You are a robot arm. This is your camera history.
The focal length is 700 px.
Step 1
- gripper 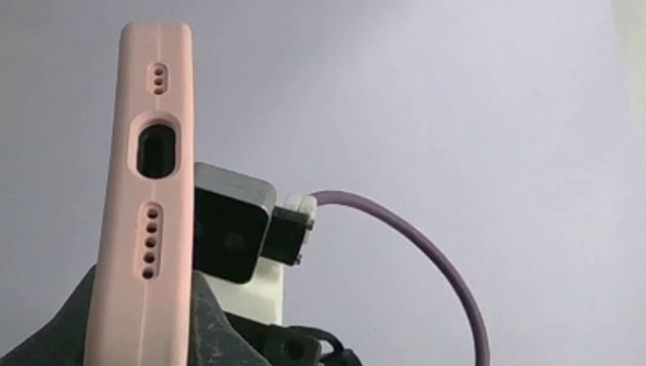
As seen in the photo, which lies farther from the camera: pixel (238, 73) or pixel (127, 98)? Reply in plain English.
Pixel (238, 73), it's more distant.
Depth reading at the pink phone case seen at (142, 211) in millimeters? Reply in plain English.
The depth is 98 mm.
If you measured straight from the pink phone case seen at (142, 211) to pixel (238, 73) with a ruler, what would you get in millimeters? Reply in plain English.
roughly 770 mm
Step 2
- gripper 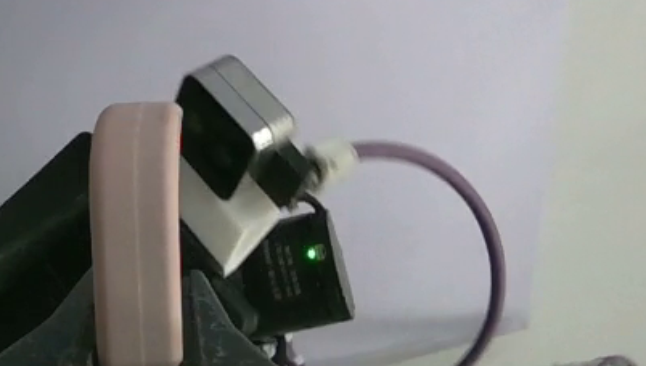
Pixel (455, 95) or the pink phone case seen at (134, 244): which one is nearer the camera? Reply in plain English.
It's the pink phone case seen at (134, 244).
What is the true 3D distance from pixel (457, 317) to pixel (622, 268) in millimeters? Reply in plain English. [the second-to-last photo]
Close to 227 mm.
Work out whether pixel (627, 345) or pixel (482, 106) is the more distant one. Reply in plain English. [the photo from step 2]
I think pixel (627, 345).
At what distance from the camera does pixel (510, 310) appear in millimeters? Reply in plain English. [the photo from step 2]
That's 1092 mm.
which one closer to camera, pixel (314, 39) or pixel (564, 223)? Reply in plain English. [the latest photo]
I'd say pixel (314, 39).
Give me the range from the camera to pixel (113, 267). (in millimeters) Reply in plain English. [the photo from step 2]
Estimated at 94 mm.
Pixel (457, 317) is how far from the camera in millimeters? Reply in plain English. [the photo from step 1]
Approximately 933 mm.
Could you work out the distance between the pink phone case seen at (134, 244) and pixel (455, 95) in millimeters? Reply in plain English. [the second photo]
About 866 mm apart.
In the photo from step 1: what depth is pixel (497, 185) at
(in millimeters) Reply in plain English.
Depth: 935 mm.
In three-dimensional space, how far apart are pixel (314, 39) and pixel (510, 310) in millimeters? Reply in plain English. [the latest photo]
Just about 520 mm.
